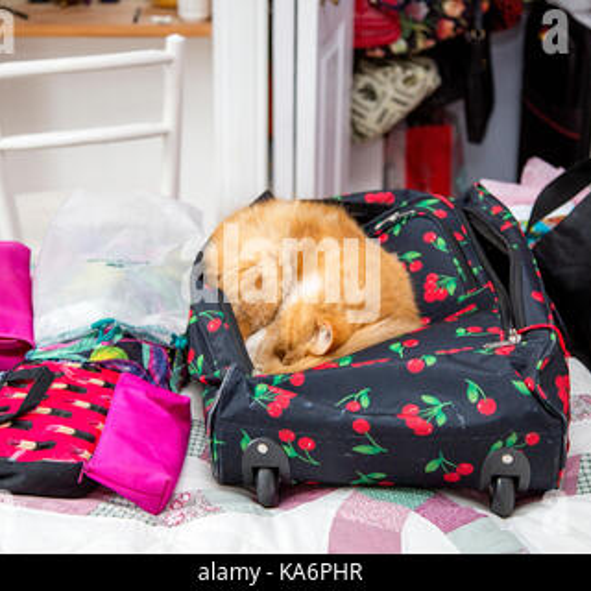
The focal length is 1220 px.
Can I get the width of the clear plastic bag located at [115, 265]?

0.2 m.

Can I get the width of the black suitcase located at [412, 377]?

0.4 m.

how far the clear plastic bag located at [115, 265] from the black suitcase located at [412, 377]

0.5 m.

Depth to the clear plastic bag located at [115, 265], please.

1.7 m.

